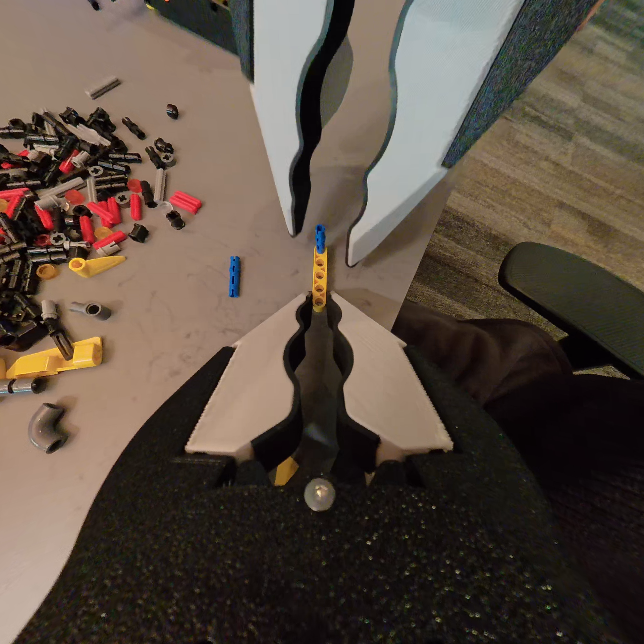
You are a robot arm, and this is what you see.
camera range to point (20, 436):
119 mm.
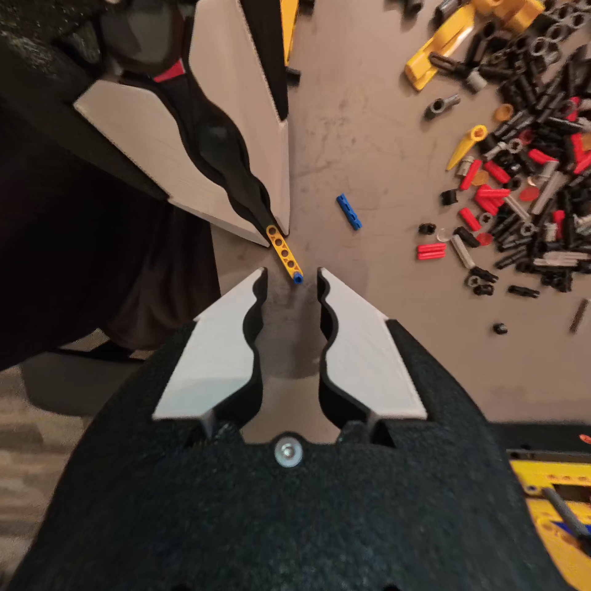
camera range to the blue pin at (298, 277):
165 mm.
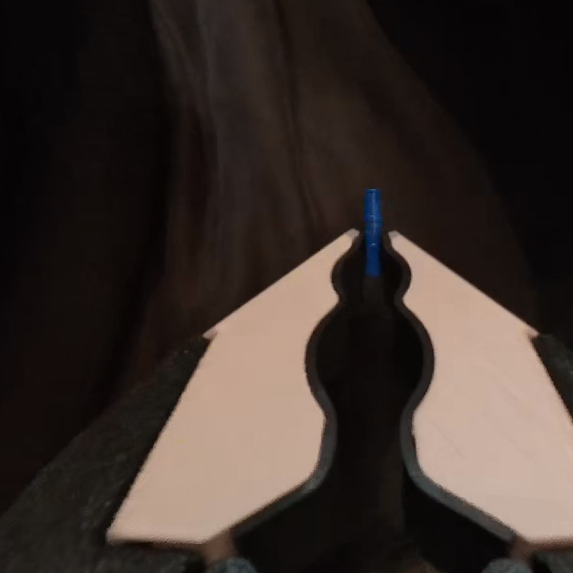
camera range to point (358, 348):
170 mm.
